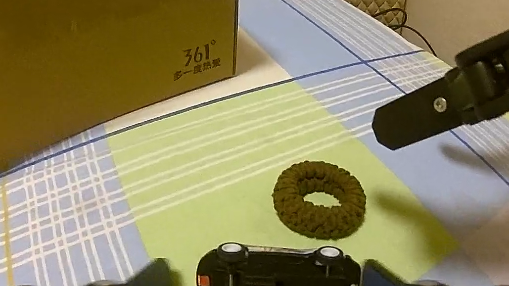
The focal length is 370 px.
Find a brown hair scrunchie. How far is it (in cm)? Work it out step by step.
Position in the image: (307, 219)
Opposite edges: (273, 191), (365, 208)
Apparent size = √((365 - 273)² + (208 - 191)²) = 94 px
Physical size ≈ 4.8 cm
Distance = focal length × physical size / apparent size = 370 × 4.8 / 94 = 18.9 cm
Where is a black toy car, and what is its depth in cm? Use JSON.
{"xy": [242, 281], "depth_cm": 14.3}
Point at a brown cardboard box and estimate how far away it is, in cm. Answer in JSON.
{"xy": [60, 23], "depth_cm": 16.4}
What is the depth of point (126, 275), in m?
0.161
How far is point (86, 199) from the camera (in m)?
0.189
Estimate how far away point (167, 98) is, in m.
0.251
